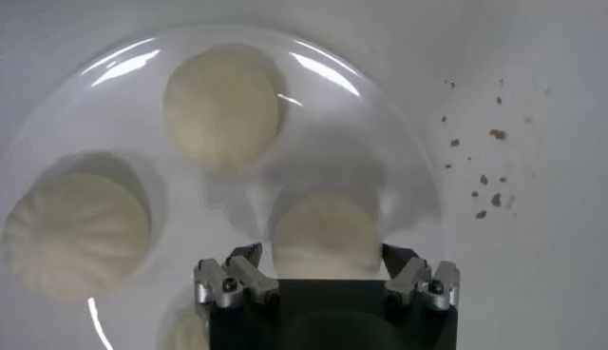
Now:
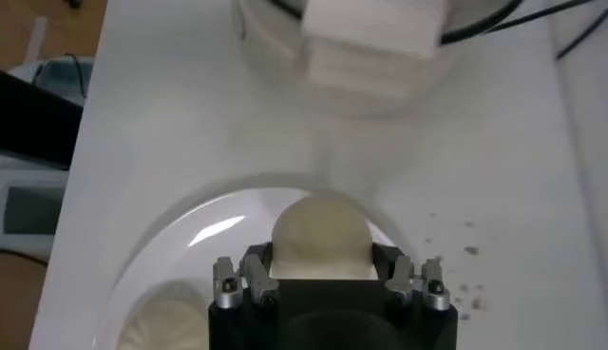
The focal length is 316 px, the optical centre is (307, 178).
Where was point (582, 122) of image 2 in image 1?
out of view
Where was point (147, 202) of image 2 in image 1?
[57, 50]
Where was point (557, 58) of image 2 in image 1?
out of view
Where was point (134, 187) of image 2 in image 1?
[34, 28]
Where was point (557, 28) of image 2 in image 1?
out of view
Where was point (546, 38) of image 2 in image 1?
out of view
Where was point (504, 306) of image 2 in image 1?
[530, 205]
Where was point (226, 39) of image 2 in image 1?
out of view
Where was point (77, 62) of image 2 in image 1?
out of view
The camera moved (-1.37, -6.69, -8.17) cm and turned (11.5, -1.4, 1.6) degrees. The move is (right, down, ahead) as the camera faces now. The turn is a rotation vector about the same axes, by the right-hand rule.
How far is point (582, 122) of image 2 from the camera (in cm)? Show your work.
Match in image 1: out of view, so can't triangulate
Estimated depth ≈ 39.2 cm
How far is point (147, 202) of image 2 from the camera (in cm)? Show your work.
Match in image 1: (57, 50)
Lens distortion: small
Corrected for the turn = (57, 50) rotated by (-11.5, 1.4, -1.6) degrees = (80, 127)
Shift in y = 127 − 202 = -75 px
Pixels from centre = 127 − 178 = -51 px
Depth = (focal length × move down − pixels from centre × move ahead) ÷ shift = (316 × (-6.69) − (-51) × (-8.17)) ÷ (-75) = (-2114.04 − 416.67) ÷ (-75) = -2530.71 ÷ (-75) = 33.7 cm
